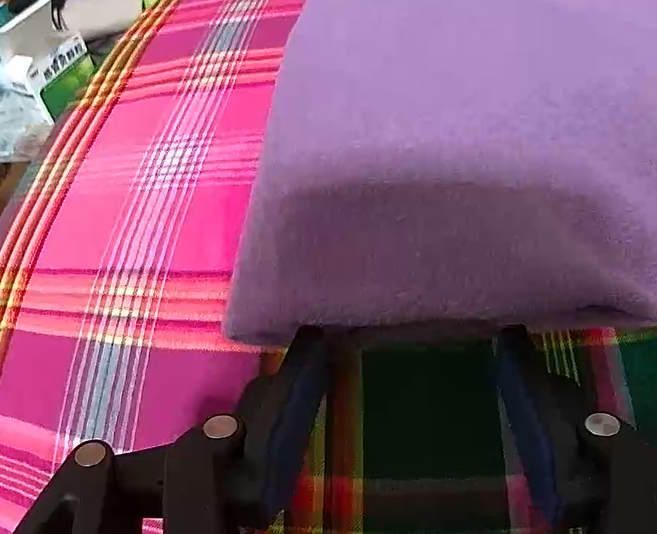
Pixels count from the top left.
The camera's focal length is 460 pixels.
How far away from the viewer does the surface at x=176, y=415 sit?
around 129 mm
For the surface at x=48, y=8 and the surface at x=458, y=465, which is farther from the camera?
the surface at x=48, y=8
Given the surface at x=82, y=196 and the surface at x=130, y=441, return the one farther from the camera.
the surface at x=82, y=196
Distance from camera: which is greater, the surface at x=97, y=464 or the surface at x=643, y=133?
the surface at x=643, y=133
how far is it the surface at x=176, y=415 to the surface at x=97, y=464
around 54 mm
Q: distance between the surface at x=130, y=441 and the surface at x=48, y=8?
around 520 mm
